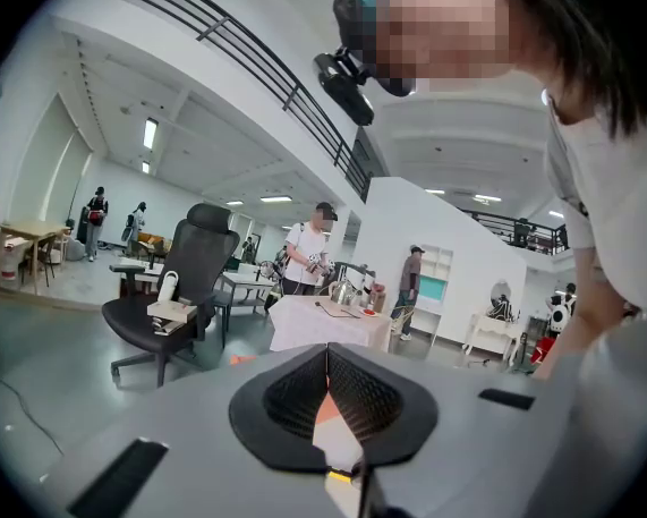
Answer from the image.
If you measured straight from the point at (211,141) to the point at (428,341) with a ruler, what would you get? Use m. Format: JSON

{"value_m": 5.626}

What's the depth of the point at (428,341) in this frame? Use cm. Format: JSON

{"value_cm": 286.8}

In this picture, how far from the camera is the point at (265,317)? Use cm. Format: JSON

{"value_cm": 231.4}

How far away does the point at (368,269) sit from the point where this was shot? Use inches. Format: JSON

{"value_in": 159.2}

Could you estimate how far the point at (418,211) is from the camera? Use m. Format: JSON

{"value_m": 3.685}

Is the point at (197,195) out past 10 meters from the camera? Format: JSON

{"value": false}

